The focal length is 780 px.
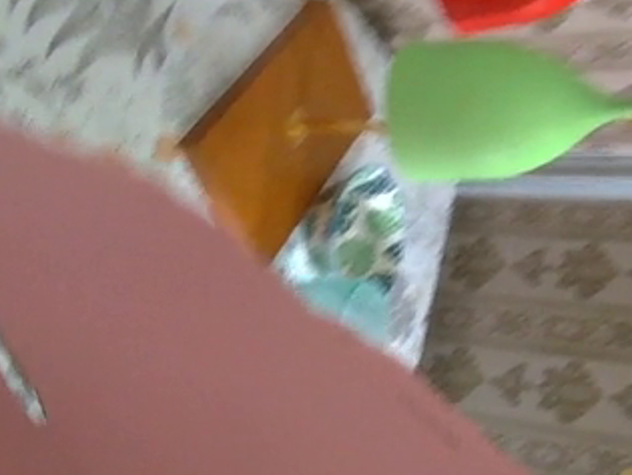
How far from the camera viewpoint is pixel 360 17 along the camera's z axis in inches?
29.74

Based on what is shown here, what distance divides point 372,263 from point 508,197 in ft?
1.091

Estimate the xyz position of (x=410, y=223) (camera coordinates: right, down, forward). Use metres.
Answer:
(0.103, -0.015, 0.843)

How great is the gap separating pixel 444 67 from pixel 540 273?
542 mm

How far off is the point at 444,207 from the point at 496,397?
22.7 centimetres

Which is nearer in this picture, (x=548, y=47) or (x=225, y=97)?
(x=225, y=97)

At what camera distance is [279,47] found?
613mm

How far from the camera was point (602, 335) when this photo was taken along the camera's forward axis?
0.833 metres

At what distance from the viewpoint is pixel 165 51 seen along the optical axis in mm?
530

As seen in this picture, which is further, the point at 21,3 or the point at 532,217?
the point at 532,217

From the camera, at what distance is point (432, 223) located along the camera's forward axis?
2.910ft

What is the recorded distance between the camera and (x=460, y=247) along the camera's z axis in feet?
3.184

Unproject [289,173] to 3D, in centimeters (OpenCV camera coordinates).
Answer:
(-1.9, -5.1, 62.2)

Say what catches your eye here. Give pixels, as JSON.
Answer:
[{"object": "green glass", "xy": [502, 113]}]

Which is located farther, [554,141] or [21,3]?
[21,3]

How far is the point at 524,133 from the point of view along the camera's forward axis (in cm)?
40.2

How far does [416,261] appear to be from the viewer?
2.809ft

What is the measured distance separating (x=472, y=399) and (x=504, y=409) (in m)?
0.040
